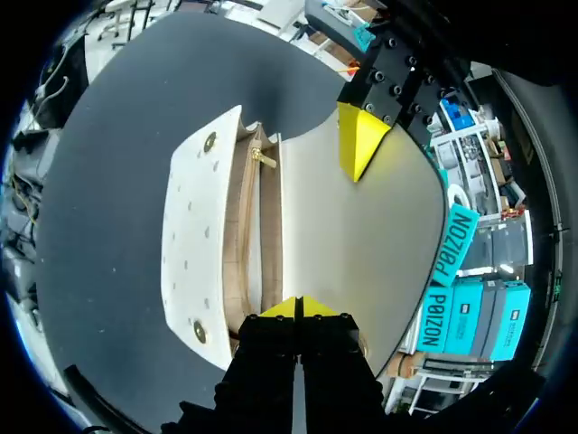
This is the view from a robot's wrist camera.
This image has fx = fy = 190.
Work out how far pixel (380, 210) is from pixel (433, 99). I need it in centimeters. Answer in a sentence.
The distance of pixel (380, 210) from pixel (433, 99) is about 8.1 cm.
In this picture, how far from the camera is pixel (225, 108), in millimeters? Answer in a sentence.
Looking through the camera, pixel (225, 108) is about 249 mm away.
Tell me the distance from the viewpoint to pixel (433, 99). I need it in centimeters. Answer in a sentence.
From the lens, pixel (433, 99) is about 7.6 cm away.
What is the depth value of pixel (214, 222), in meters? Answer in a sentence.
The estimated depth of pixel (214, 222) from the camera is 0.119 m.
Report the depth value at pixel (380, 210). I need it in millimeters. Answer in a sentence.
The distance between the lens and pixel (380, 210) is 87 mm.
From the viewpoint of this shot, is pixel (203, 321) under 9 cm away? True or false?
False.
